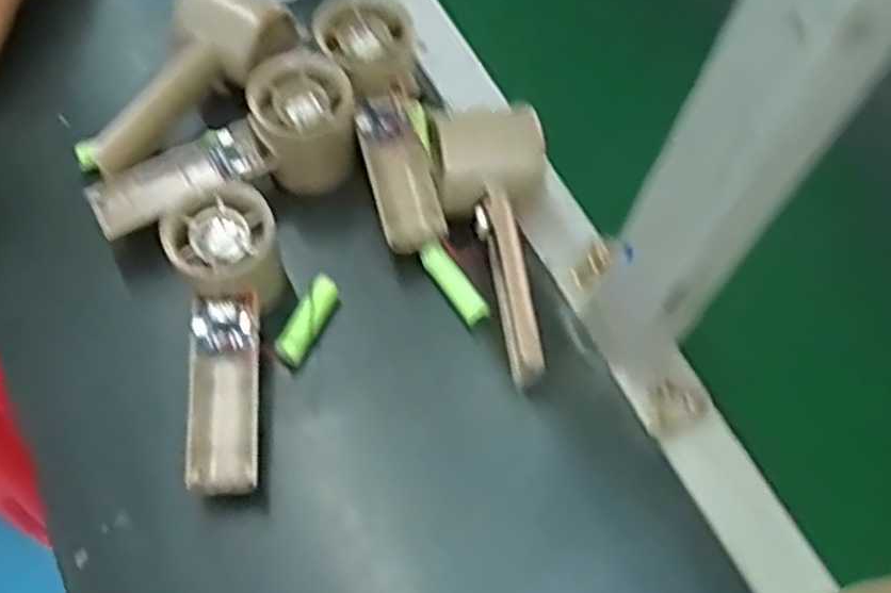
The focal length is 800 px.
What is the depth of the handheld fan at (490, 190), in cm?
44.0
